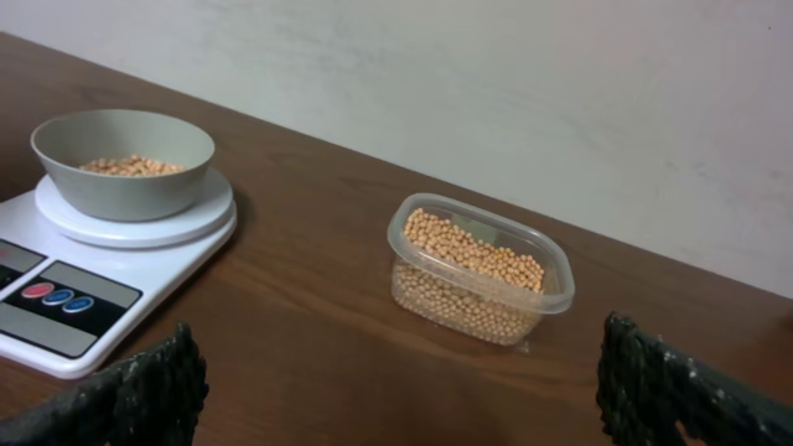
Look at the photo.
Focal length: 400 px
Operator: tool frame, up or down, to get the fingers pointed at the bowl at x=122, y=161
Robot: down
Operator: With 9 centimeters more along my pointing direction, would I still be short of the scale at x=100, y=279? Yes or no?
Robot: Yes.
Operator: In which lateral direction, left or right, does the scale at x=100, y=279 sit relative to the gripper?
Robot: left
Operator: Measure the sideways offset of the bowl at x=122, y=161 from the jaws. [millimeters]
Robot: 236 to the left
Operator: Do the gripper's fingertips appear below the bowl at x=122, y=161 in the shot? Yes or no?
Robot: Yes.
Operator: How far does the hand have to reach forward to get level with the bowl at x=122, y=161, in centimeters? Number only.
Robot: 26
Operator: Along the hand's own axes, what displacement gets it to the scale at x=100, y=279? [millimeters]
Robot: 198 to the left, then 76 down, then 155 forward
